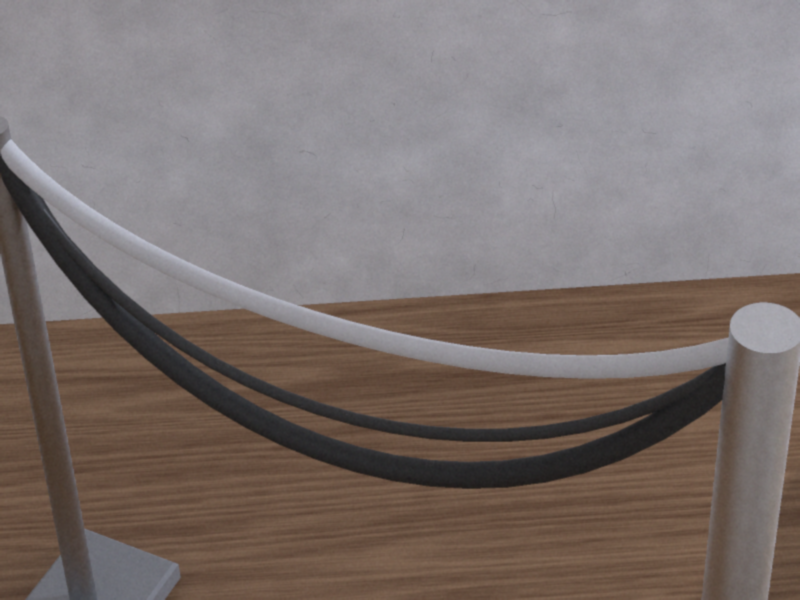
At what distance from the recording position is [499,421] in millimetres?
1262

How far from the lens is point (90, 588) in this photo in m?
1.139

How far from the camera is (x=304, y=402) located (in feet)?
3.146

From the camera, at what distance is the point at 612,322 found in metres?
1.318

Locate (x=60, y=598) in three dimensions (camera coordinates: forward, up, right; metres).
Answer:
(1.156, -0.156, -0.177)

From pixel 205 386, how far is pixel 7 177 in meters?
0.127

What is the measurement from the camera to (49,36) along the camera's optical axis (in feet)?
4.581

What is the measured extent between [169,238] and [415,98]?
202mm

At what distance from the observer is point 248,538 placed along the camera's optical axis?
1203mm

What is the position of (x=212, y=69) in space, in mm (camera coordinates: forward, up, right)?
(1422, 148, -120)

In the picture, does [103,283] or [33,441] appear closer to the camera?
[103,283]

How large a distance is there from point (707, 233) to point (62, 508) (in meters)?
0.610

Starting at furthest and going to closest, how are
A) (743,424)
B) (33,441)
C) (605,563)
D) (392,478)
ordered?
(33,441), (605,563), (392,478), (743,424)

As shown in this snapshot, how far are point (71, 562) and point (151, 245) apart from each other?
0.801 ft

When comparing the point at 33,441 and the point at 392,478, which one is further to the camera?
the point at 33,441

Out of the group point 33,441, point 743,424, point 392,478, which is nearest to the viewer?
point 743,424

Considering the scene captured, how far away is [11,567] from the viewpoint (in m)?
1.192

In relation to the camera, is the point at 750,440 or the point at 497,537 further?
the point at 497,537

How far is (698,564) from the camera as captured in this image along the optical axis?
3.875 ft

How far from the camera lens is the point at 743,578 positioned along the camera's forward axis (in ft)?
2.902

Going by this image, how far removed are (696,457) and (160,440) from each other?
0.302m

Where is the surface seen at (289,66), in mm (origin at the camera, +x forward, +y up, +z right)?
(1424, 150, -71)

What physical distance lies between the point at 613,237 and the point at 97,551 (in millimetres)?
509
